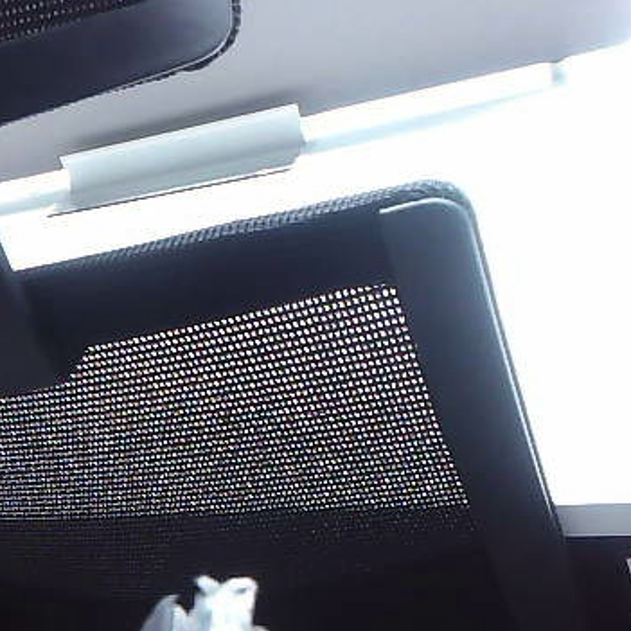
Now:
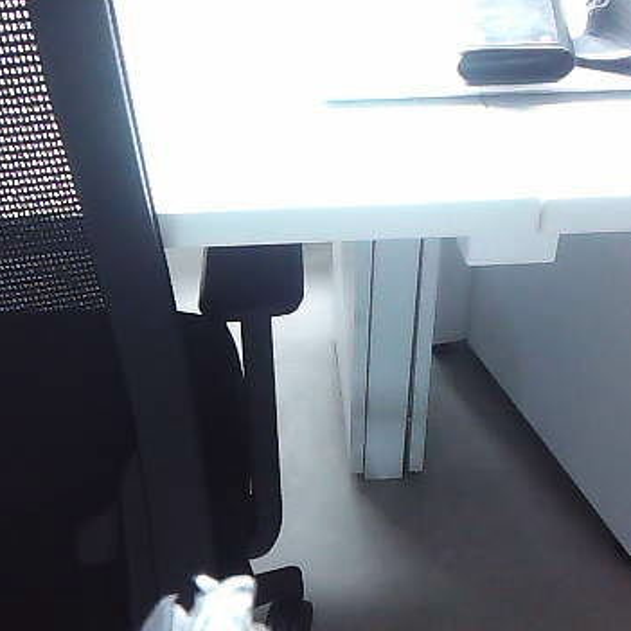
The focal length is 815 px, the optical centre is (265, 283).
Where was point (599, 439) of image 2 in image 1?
out of view
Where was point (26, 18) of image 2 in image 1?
[422, 388]
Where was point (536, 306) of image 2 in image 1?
out of view
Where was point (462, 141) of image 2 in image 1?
out of view
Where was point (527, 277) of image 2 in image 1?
out of view
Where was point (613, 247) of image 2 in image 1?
out of view
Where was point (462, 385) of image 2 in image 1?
out of view
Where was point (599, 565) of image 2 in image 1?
out of view
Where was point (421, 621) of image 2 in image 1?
out of view
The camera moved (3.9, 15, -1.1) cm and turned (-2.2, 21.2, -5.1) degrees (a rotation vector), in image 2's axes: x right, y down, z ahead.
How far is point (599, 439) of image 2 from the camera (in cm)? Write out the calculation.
In image 1: out of view, so can't triangulate
Estimated depth ≈ 119.2 cm
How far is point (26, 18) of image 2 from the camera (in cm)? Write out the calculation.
In image 1: (422, 388)
Lens distortion: small
With the camera's turn undone = (422, 388) rotated by (2.2, -21.2, 5.1) degrees = (109, 356)
Parallax in y = 356 − 18 = 338 px
Pixels from centre = 356 − 283 = 73 px
Depth = (focal length × move down − pixels from centre × move ahead) ÷ parallax = (815 × 15 − 73 × (-1.1)) ÷ 338 = (12225 − (-80.3)) ÷ 338 = 12305.3 ÷ 338 = 36.4 cm
